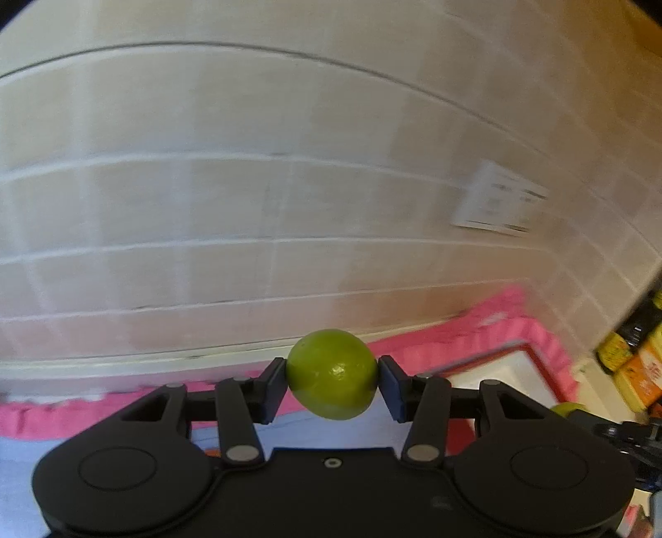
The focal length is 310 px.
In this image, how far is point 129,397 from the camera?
0.282m

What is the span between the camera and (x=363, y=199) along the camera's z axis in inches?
10.29

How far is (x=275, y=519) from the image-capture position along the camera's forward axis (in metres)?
0.041

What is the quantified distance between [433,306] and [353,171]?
0.277 meters

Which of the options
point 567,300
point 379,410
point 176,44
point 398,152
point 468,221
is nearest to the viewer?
point 176,44

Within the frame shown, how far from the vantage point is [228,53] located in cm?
13.9

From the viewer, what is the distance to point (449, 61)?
0.185 meters

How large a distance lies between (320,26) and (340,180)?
0.126 meters

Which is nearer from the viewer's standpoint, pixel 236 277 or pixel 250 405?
pixel 250 405

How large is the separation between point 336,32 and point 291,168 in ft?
0.355

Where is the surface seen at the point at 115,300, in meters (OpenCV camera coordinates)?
(-0.199, 0.012, 0.230)

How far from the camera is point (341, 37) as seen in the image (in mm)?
154

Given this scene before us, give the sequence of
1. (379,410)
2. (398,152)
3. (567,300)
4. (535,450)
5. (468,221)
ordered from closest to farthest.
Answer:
(535,450) < (398,152) < (468,221) < (379,410) < (567,300)

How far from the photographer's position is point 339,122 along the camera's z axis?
0.662ft

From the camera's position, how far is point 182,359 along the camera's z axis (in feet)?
1.040

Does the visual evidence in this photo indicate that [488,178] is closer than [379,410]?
Yes

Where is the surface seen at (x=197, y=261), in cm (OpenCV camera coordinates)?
(-11.5, -2.2, 24.3)

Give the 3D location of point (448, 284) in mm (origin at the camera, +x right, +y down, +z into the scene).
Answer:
(165, -3, 419)

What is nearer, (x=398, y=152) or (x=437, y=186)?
(x=398, y=152)

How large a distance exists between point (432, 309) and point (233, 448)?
0.426 m

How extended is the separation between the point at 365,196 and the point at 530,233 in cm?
32.0

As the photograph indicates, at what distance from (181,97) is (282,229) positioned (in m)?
0.137

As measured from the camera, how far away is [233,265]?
0.260 m
